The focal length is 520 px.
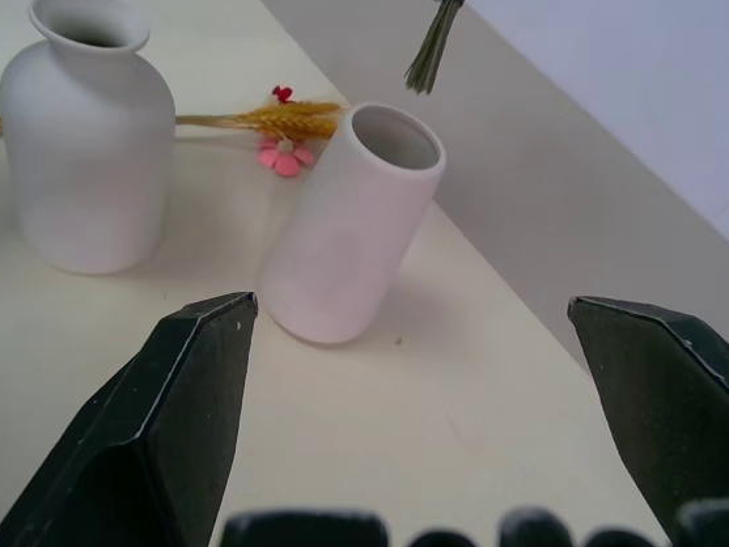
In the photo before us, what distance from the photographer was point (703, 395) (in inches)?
2.61

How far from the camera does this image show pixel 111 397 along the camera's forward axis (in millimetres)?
63

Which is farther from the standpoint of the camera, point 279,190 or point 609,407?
point 279,190

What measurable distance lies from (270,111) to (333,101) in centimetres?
10.7

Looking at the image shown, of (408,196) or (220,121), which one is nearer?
(408,196)

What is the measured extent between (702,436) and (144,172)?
25.8cm

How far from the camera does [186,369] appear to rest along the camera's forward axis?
2.67 inches

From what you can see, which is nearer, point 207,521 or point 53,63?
point 207,521

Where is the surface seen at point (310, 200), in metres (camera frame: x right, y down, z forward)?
(-0.029, -0.039, 0.277)

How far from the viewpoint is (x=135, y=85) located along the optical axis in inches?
9.19

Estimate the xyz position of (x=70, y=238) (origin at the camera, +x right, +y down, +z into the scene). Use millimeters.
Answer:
(-158, -19, 278)

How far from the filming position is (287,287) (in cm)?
31.0

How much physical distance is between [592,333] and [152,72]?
0.777 feet

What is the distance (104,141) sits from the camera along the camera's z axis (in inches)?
9.18

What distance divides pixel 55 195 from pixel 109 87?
0.217 feet

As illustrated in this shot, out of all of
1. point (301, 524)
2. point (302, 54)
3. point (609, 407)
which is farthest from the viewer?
point (302, 54)

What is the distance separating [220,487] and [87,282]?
25.9 centimetres

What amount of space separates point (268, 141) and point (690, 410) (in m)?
0.404

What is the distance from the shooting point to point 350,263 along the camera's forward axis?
28.2 cm

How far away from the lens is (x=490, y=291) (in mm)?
440

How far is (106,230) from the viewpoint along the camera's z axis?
278 millimetres

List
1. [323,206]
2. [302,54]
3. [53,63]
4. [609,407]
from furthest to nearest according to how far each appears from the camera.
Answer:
[302,54] → [323,206] → [53,63] → [609,407]

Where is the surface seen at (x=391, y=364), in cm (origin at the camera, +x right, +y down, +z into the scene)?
(1.9, 6.1, 35.3)
